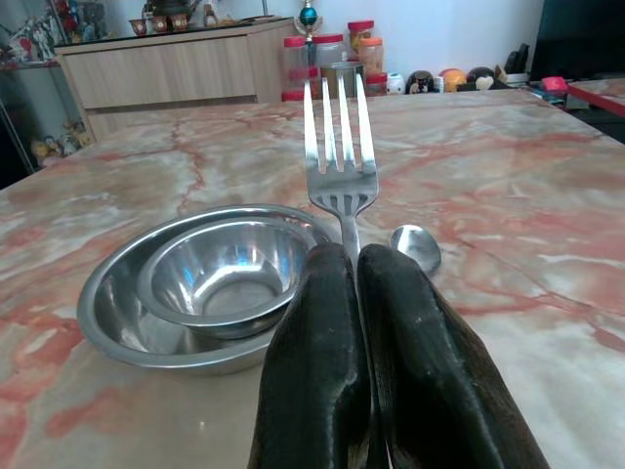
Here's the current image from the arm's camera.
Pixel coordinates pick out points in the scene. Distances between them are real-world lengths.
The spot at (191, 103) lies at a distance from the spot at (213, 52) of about 0.16 m.
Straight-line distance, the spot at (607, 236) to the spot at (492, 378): 0.35 m.
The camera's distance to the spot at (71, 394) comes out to 0.24 m.
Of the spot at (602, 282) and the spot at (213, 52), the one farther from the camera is the spot at (213, 52).
